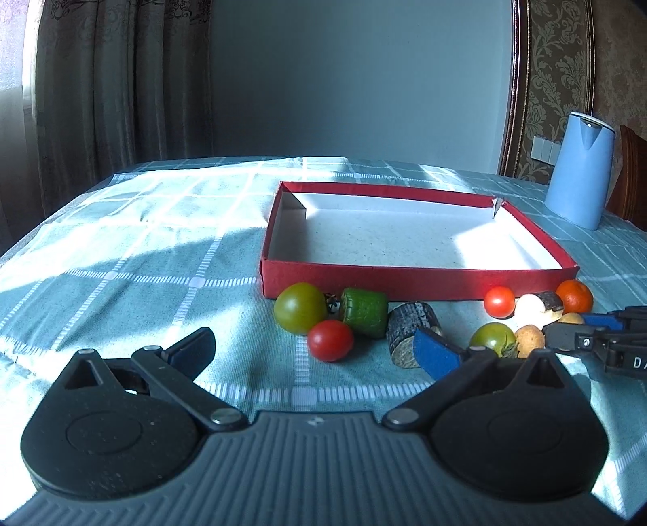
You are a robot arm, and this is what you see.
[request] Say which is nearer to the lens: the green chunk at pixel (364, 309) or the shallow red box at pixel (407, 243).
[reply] the green chunk
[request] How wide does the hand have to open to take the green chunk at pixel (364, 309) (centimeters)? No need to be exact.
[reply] 3 centimeters
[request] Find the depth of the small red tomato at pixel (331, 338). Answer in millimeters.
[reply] 169 millimeters
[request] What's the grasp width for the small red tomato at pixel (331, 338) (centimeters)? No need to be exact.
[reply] 3 centimeters
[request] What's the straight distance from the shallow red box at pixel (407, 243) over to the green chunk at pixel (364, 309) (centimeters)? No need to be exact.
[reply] 15 centimeters
